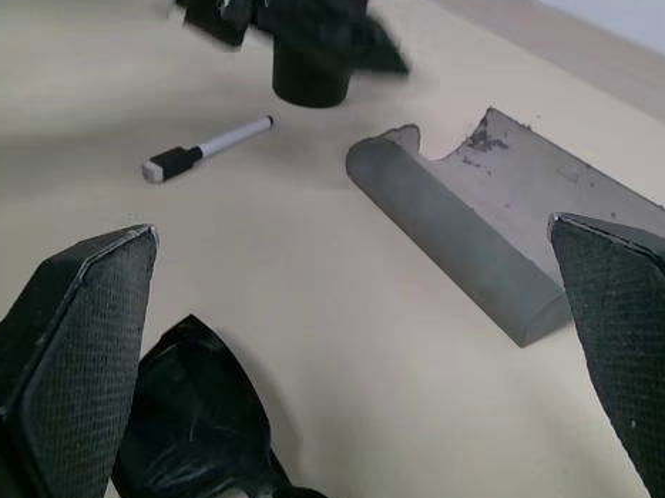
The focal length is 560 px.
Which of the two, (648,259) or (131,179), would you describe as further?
(131,179)

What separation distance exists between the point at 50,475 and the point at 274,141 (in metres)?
0.34

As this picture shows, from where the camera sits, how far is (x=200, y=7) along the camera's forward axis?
0.24m

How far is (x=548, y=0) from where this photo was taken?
805mm

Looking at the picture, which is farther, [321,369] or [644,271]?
[321,369]

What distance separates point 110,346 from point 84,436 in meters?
0.01

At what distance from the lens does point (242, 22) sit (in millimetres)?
245

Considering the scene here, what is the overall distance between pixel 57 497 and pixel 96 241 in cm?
3.6

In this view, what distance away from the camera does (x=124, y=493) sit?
183 millimetres

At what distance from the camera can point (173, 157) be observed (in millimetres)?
328

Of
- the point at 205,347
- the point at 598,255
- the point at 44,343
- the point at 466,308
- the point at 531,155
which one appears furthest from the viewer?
the point at 531,155

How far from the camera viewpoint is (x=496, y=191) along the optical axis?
369mm

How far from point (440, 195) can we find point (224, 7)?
0.464ft

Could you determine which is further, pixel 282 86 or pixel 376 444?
pixel 282 86

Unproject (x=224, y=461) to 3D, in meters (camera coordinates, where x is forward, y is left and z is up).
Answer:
(0.187, 0.036, -0.070)

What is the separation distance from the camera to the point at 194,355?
209mm

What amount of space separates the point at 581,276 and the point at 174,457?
0.15 m

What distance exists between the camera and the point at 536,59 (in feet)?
2.03

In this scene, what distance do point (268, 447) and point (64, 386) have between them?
13.9 centimetres

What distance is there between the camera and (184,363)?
8.16 inches

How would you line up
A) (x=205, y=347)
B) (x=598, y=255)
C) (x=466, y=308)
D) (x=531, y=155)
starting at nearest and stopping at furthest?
(x=598, y=255), (x=205, y=347), (x=466, y=308), (x=531, y=155)

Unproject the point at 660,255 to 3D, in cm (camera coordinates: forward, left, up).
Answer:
(7.8, -4.4, -0.1)

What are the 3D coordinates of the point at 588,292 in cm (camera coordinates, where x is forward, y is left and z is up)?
(9.3, -4.1, -0.7)
